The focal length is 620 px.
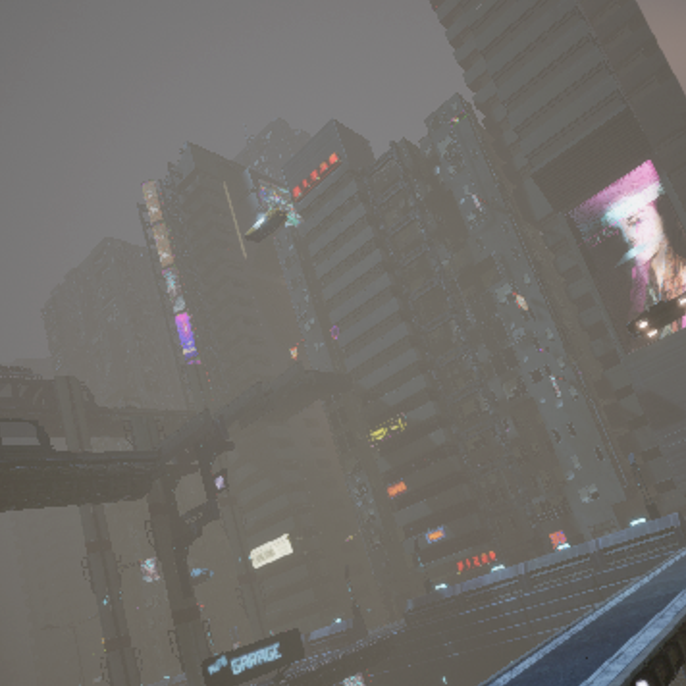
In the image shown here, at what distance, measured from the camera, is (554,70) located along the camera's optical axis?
55.5 metres

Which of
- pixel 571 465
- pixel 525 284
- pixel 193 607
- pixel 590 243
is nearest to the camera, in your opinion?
pixel 193 607

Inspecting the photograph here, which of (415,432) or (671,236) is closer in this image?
(415,432)

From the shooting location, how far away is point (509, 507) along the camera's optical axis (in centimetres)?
5707

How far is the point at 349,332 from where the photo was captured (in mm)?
69724

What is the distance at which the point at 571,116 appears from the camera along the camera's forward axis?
5354 centimetres

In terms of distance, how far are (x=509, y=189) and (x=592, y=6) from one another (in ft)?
61.8

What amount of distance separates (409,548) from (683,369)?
31.3m

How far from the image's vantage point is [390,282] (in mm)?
66649

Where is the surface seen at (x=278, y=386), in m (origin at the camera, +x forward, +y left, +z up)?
(62.31, 6.02, -4.56)

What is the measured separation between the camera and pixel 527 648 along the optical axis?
4165 centimetres

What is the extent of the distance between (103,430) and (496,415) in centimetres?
4260

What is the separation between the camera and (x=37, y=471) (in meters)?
41.9

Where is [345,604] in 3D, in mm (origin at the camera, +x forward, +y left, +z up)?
(74060, -555, -32708)

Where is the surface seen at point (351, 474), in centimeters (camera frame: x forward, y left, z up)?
(6924, -128, -1518)

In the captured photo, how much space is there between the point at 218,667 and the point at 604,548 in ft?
85.8

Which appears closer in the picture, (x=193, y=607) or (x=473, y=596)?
(x=473, y=596)

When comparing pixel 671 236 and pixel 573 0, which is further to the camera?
pixel 671 236

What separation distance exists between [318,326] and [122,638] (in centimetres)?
3867

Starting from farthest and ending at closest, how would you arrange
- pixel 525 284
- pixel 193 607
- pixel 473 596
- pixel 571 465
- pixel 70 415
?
pixel 70 415
pixel 525 284
pixel 571 465
pixel 193 607
pixel 473 596

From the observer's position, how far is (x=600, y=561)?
129ft

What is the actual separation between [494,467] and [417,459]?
26.1 feet

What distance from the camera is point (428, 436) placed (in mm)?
60932
